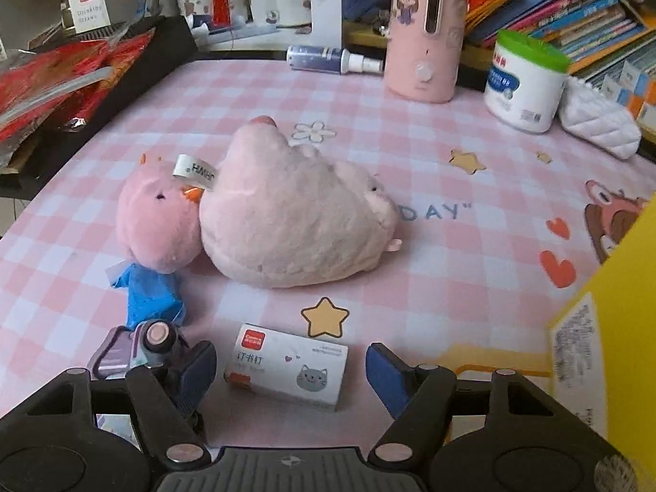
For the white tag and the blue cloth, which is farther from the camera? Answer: That's the blue cloth.
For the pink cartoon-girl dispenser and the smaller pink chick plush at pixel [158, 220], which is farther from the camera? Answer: That's the pink cartoon-girl dispenser.
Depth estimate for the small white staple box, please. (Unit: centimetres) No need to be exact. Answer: 16 cm or so.
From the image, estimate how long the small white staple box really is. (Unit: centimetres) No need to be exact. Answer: I'd put the small white staple box at 5 cm.
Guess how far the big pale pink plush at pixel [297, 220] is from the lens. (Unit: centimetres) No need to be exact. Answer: Estimated at 16 cm.
